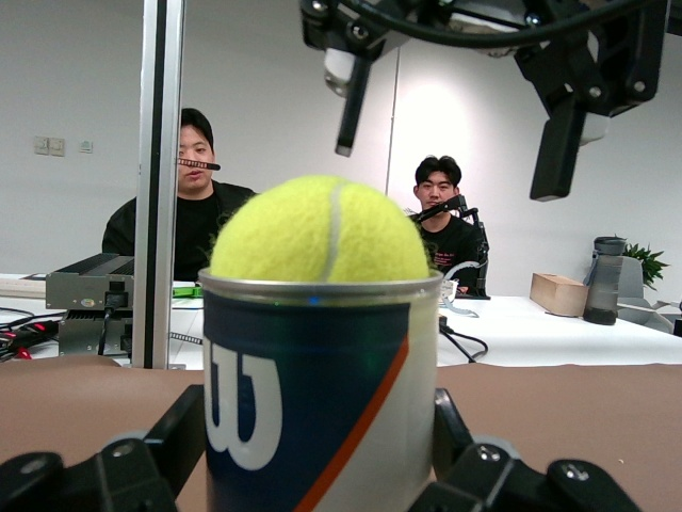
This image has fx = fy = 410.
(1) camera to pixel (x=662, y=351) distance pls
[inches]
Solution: 34.7 in
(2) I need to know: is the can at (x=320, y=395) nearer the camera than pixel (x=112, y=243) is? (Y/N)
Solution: Y
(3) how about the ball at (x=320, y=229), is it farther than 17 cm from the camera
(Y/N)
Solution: N
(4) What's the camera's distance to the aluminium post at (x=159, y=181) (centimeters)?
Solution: 48.6 cm
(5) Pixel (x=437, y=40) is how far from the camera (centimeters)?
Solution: 18.9 cm
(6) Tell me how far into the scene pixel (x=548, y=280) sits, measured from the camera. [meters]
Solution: 1.285 m
